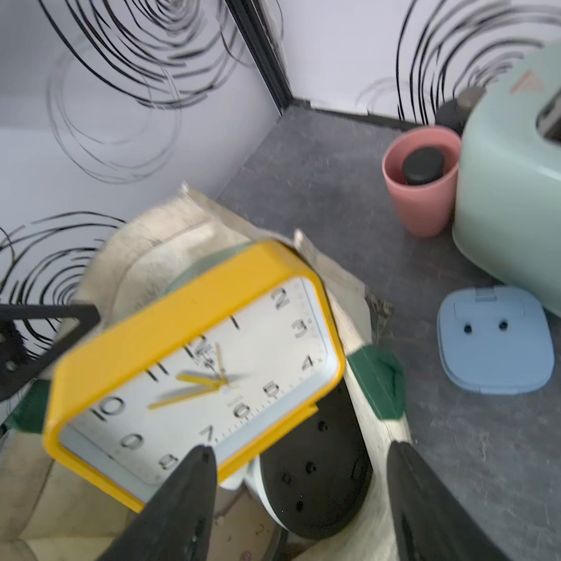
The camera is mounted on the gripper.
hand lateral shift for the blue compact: right: 17.8 cm
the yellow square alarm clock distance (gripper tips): 8.4 cm
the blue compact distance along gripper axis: 17.4 cm
